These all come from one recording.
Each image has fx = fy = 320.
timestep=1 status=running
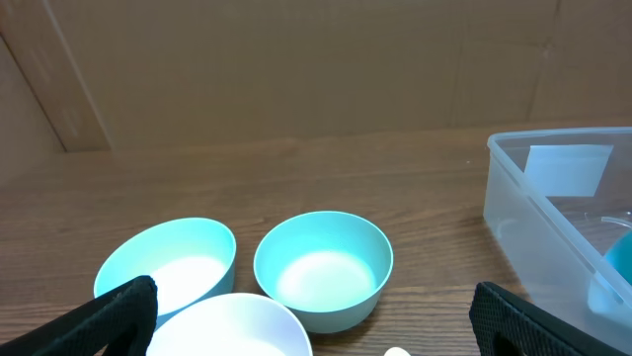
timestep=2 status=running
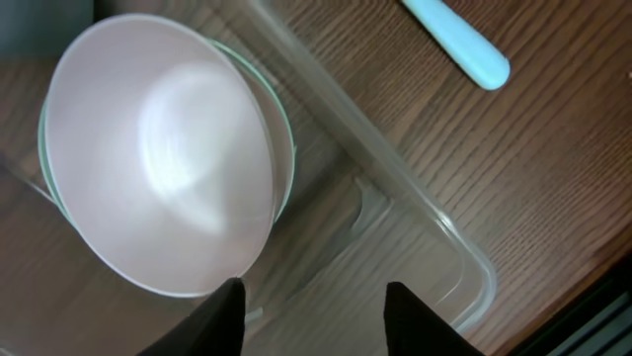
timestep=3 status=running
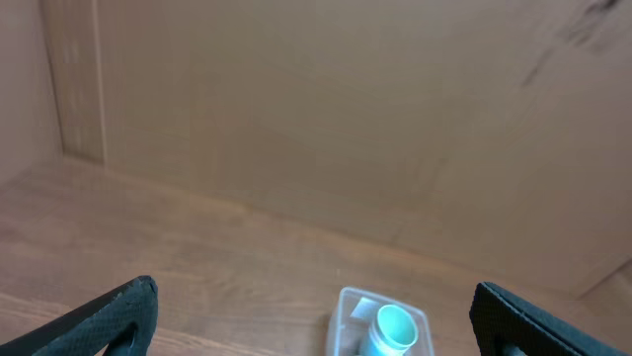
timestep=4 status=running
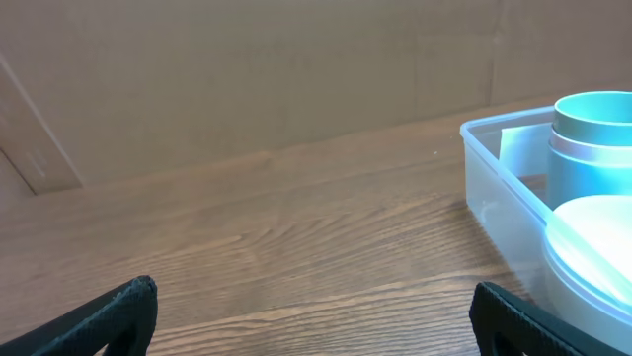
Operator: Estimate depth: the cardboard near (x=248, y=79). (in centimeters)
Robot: ~54.9 centimetres
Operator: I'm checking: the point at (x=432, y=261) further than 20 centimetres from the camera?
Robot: Yes
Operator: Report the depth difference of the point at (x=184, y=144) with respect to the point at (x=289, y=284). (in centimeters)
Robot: ~27.3 centimetres
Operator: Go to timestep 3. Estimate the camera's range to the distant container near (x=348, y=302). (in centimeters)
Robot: ~65.2 centimetres
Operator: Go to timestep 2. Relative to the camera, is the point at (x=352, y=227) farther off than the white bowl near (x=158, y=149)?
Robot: Yes
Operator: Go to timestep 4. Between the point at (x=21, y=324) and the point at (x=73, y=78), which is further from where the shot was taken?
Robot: The point at (x=73, y=78)
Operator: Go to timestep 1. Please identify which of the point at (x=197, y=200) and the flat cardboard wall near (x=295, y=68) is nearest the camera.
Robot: The point at (x=197, y=200)
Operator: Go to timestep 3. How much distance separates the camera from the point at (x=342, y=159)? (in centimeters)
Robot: ~77.4 centimetres
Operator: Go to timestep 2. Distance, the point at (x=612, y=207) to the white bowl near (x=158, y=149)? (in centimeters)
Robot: ~31.6 centimetres
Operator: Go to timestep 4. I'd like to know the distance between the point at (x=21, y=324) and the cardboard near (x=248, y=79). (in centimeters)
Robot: ~43.3 centimetres
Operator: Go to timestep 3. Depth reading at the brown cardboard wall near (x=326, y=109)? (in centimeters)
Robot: ~70.4 centimetres
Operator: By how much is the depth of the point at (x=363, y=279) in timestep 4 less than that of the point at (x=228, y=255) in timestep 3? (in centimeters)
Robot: 41.6 centimetres
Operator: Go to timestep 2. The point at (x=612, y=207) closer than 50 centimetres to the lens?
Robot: Yes
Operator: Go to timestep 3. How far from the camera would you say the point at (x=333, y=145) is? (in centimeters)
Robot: ~75.4 centimetres
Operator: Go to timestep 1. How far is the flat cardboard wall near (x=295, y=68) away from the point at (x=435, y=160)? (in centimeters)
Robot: ~27.6 centimetres
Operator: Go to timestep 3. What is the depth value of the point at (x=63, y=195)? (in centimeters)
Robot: ~70.4 centimetres
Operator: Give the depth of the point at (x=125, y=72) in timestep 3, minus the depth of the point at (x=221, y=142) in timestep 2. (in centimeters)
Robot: 48.2 centimetres
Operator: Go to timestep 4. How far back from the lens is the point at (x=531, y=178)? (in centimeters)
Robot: ~37.0 centimetres
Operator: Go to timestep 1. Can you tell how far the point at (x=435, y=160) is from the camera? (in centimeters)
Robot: ~50.0 centimetres
